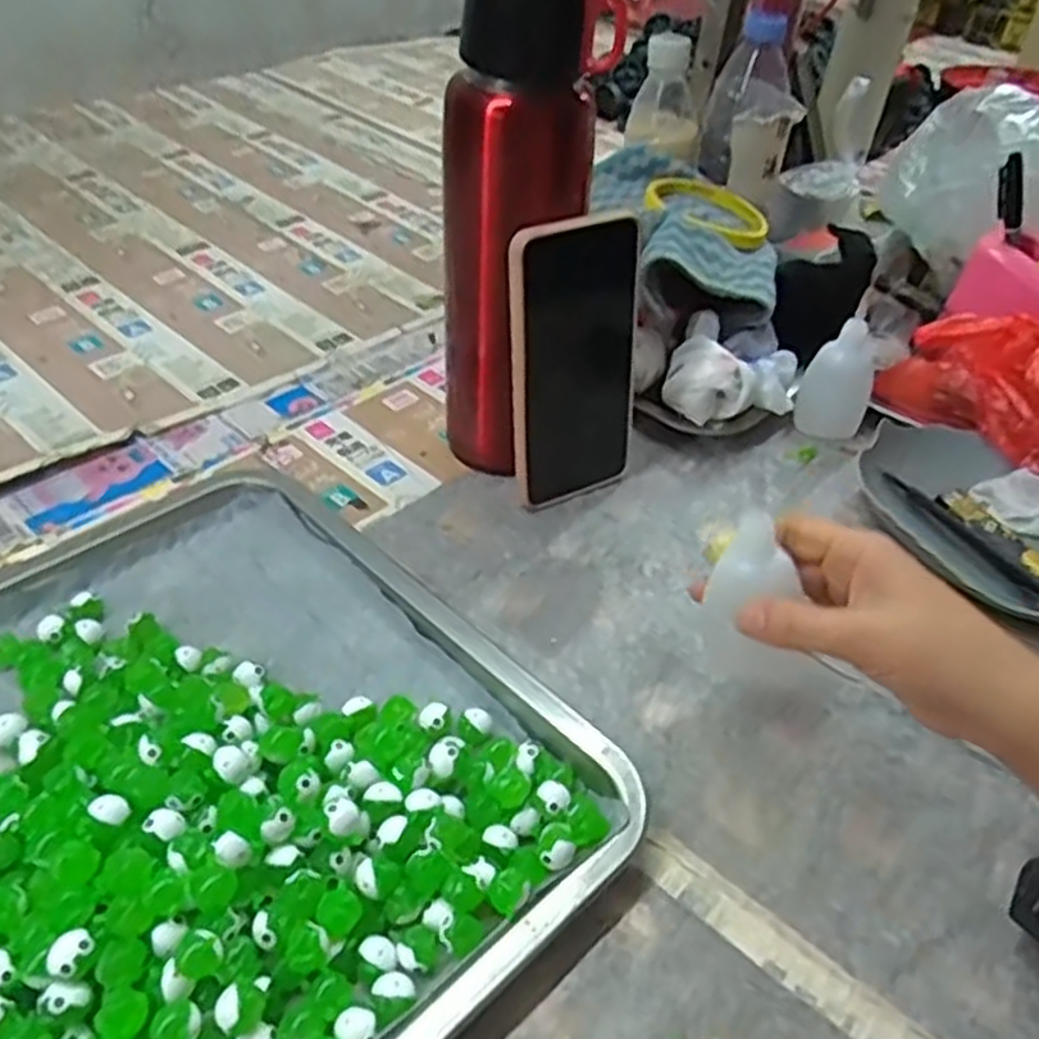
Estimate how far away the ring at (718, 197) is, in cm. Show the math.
Opposite edges: (649, 183), (767, 233)
True size ≈ 9.6 cm
Size in the image = sqrt((767 - 649)^2 + (233 - 183)^2) = 128 px
Focal length ≈ 880 px
Distance from the camera = focal length * true size / size in the image = 880 * 9.6 / 128 = 66.0 cm
